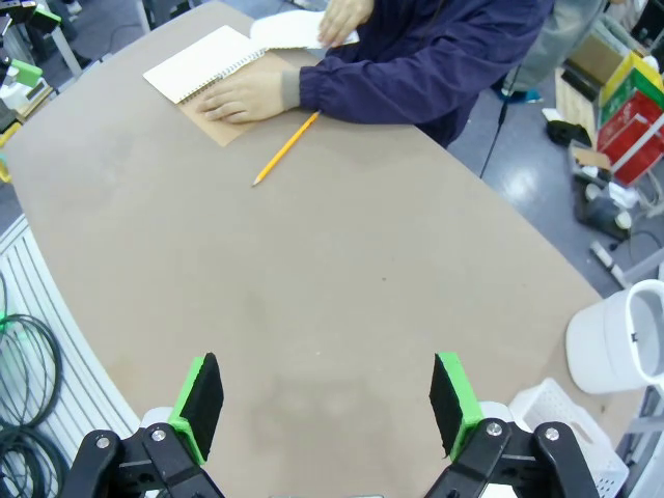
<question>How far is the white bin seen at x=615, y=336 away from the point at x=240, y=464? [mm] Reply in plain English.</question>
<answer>479mm</answer>
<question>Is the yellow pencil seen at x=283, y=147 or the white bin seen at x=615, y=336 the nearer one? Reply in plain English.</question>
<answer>Going with the white bin.</answer>
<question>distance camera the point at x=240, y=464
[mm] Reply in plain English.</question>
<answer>About 397mm.</answer>
